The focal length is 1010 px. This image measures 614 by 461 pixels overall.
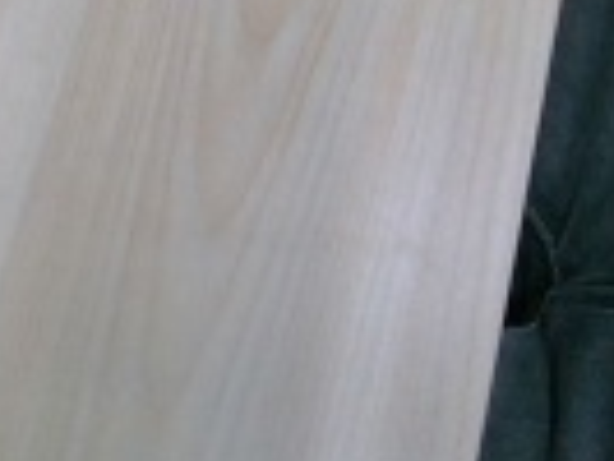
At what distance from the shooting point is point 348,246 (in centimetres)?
21.6

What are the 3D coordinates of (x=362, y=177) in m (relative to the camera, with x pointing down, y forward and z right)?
(-0.011, 0.222, 0.011)

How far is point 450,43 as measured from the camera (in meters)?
0.240

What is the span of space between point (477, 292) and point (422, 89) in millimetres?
47

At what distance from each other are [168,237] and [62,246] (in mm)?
22

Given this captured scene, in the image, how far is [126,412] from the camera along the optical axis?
0.613 ft

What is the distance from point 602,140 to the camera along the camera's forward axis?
35.5 centimetres

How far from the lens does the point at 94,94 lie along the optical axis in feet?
0.652

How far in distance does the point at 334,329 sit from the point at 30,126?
2.93 inches

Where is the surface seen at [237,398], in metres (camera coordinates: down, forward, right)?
(0.033, 0.198, -0.014)

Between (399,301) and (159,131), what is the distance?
62mm

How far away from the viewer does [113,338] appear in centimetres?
18.9

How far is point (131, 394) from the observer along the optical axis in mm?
188

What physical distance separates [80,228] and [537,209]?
0.680 ft

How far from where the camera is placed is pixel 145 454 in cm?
18.7

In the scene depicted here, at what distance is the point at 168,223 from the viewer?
20.0 centimetres

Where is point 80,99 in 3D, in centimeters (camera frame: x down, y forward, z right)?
(-2.6, 19.7, -4.5)

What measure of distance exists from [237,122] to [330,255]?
0.111 ft
